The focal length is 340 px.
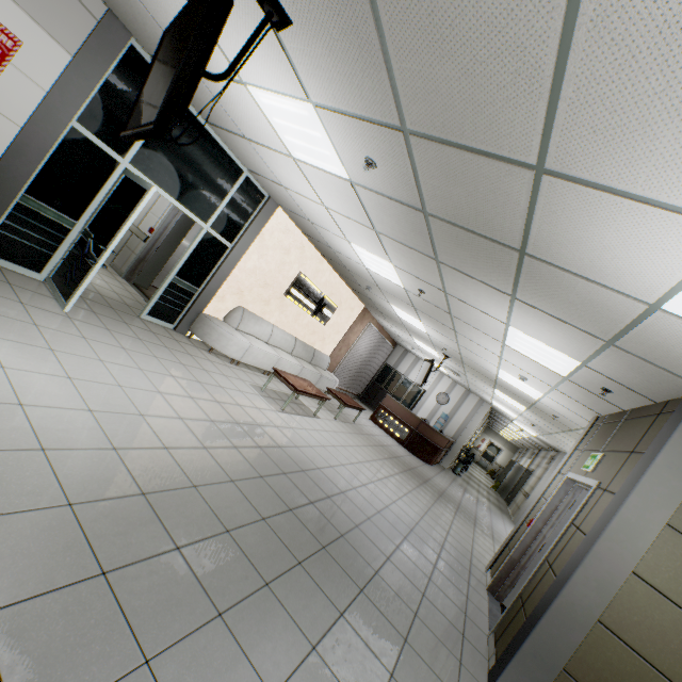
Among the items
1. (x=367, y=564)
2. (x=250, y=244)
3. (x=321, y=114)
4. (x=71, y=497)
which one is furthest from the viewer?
(x=250, y=244)

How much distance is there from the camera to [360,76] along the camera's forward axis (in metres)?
2.31

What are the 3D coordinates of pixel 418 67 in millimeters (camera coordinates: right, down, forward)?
(444, -1572, 1961)

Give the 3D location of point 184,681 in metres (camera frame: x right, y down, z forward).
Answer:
(-0.75, 1.63, 1.63)

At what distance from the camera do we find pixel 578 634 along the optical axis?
288cm

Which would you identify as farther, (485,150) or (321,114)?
(321,114)

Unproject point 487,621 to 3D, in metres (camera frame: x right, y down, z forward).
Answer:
(1.81, 3.47, 4.21)

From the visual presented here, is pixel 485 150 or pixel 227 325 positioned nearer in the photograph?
pixel 485 150

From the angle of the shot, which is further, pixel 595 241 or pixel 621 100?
pixel 595 241

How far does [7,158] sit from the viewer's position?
391 cm

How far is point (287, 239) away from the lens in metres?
7.74

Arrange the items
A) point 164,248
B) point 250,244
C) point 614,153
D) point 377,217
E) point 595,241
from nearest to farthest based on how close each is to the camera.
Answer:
1. point 614,153
2. point 595,241
3. point 377,217
4. point 250,244
5. point 164,248

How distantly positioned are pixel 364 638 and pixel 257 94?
4964 millimetres

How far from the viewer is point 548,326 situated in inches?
155

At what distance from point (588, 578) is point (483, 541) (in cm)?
528

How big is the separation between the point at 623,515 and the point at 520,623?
1.51 meters

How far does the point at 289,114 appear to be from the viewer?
3395 millimetres

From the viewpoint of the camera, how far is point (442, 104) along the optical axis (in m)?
2.08

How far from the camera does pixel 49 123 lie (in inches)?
158

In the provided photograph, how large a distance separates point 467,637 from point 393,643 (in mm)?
1362

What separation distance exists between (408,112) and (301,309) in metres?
7.40

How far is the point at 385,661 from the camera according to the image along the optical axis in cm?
256

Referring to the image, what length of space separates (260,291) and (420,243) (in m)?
4.78
